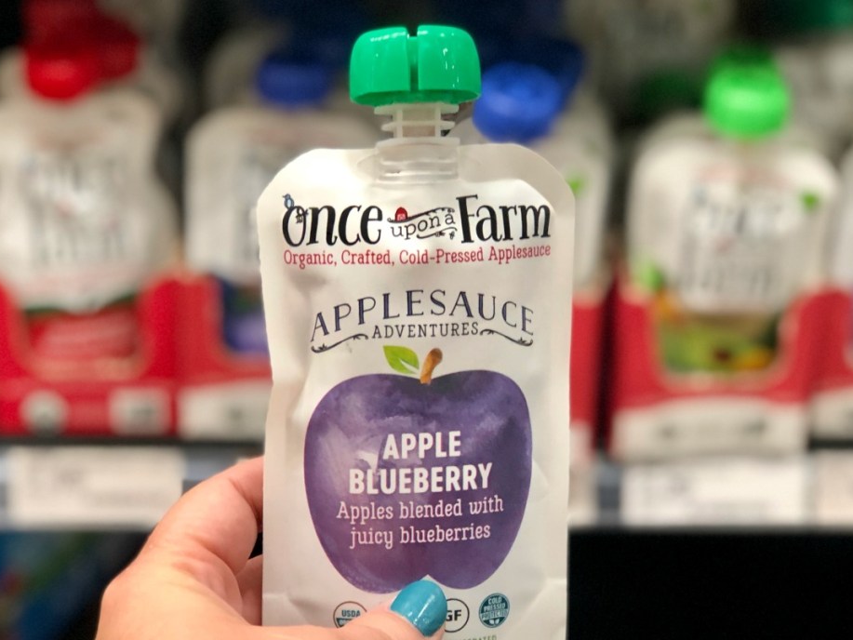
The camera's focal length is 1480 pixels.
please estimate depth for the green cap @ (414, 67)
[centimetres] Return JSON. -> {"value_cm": 36.4}
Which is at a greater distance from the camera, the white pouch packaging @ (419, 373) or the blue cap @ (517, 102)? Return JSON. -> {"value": "blue cap"}
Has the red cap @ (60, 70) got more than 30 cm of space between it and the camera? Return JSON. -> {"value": true}
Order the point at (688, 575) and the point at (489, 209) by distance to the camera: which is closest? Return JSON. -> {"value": "point at (489, 209)"}
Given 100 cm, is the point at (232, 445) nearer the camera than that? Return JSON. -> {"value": true}
